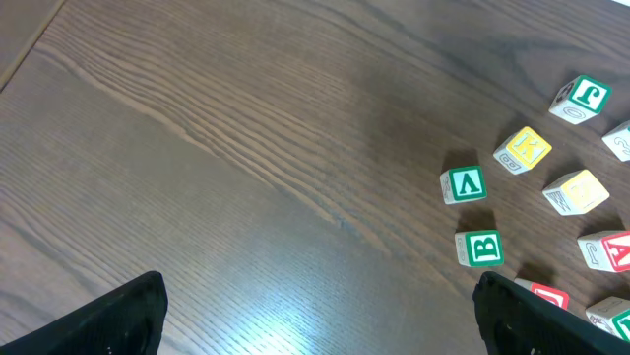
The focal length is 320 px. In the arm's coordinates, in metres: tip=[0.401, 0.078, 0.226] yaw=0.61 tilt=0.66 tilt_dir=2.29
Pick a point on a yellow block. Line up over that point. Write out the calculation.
Yellow block: pixel (528, 147)
Going straight down, the gripper lands at: (335, 256)
Error right in the picture ≈ 0.179 m
Error up in the picture ≈ 0.101 m
Picture right, in the arm's axes = (cos(yaw), sin(yaw)) = (cos(0.61), sin(0.61)) = (0.820, 0.573)
Picture up, in the arm's axes = (-sin(yaw), cos(yaw)) = (-0.573, 0.820)
Move = error right · picture right + error up · picture up = 0.179 · (0.820, 0.573) + 0.101 · (-0.573, 0.820) = (0.089, 0.185) m
New position = tip + move = (0.401, 0.078) + (0.089, 0.185) = (0.490, 0.263) m
Distance to move = √(0.089² + 0.185²) = 0.205 m
Lined up to begin with (within 0.02 m)? 0.205 ≥ 0.02, so no
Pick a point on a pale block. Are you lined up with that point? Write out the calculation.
Pale block: pixel (576, 193)
Going straight down, the gripper lands at: (335, 256)
Error right in the picture ≈ 0.215 m
Error up in the picture ≈ 0.057 m
Picture right, in the arm's axes = (cos(yaw), sin(yaw)) = (cos(0.61), sin(0.61)) = (0.820, 0.573)
Picture up, in the arm's axes = (-sin(yaw), cos(yaw)) = (-0.573, 0.820)
Move = error right · picture right + error up · picture up = 0.215 · (0.820, 0.573) + 0.057 · (-0.573, 0.820) = (0.144, 0.170) m
New position = tip + move = (0.401, 0.078) + (0.144, 0.170) = (0.545, 0.248) m
Distance to move = √(0.144² + 0.170²) = 0.223 m
Lined up (within 0.02 m)? 0.223 ≥ 0.02, so no
